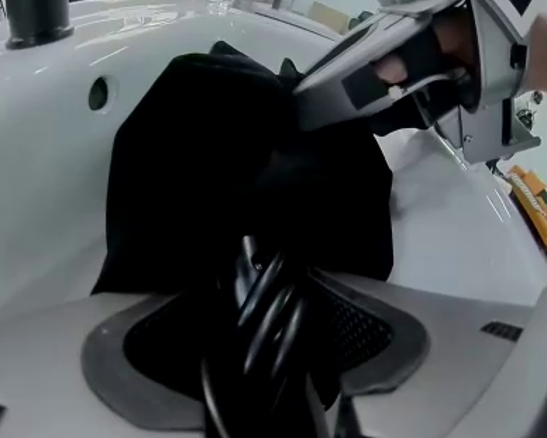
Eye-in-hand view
<question>Not the pixel distance, the real one: how far is the spot at pixel (85, 14) from the spot at pixel (202, 35)?</question>
<answer>~117 mm</answer>
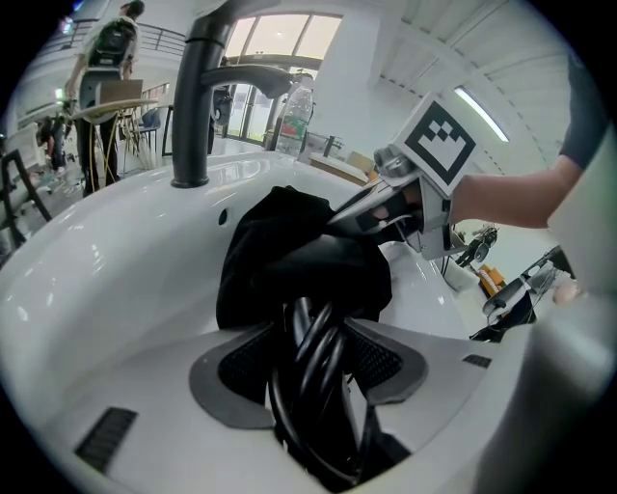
<question>Not the pixel distance, the real one: how far is the spot at pixel (351, 175) from the spot at pixel (363, 204)?</question>
<answer>~860 mm</answer>
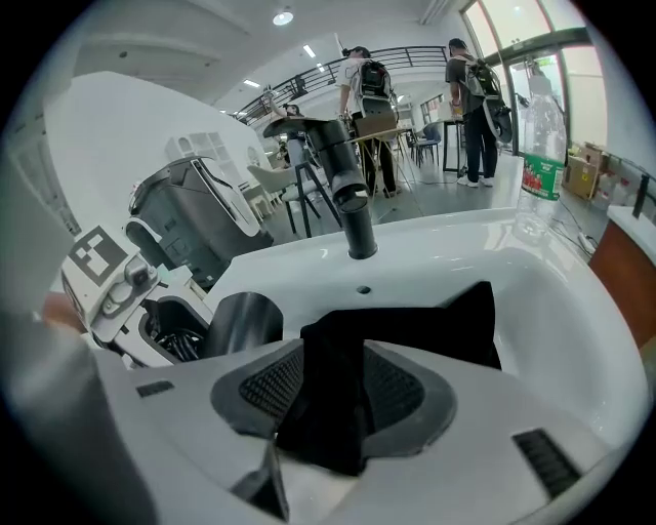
<question>Not the pixel distance, the real one: how far is the spot at pixel (195, 179) from the spot at pixel (350, 146)?</question>
<answer>~1155 mm</answer>
